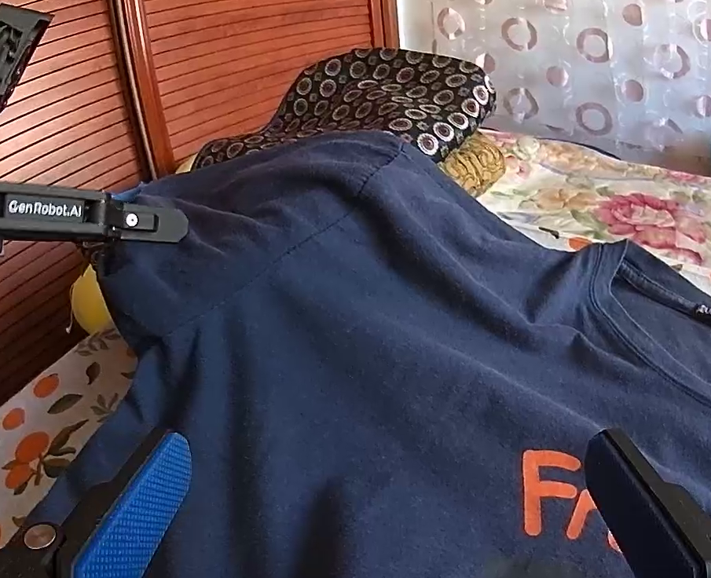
Prompt: What's the distance from my viewpoint to point 421,272 (cm)?
Response: Approx. 34.9 cm

Prompt: Is it point 236,385 or point 53,139 that's closer to the camera?
Response: Point 236,385

Prompt: Please tell me the depth of point 326,447 as seen from the camera. Use cm.
Response: Approx. 24.6 cm

Prompt: How far does point 34,146 lie from the point of view of this shot (cm)?
Response: Approx. 70.7 cm

Prompt: Could you estimate how far point 660,362 is from the camera (cm)?
Response: Approx. 26.2 cm

Prompt: Looking at this photo, what's the depth of point 417,342 (cm)?
Response: Approx. 30.4 cm

